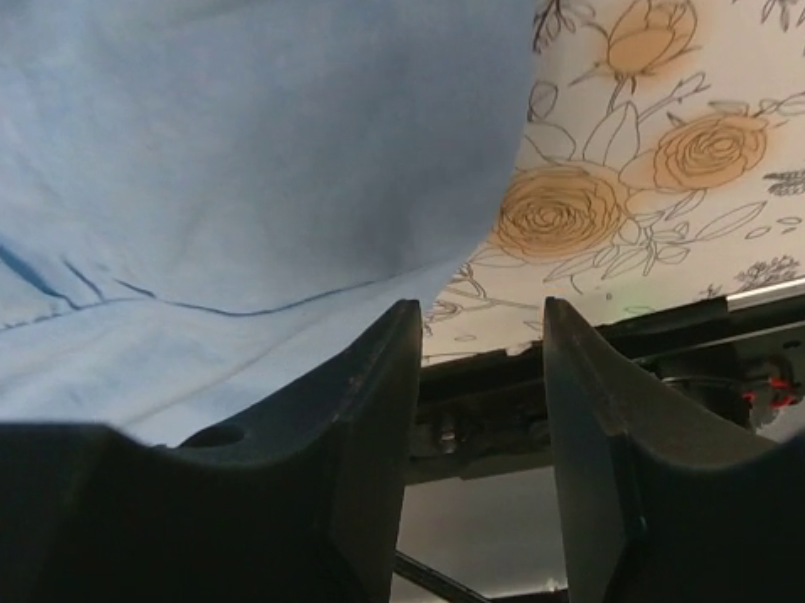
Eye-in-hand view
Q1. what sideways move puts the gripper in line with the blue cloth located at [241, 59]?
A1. It comes to 4.3 centimeters left.

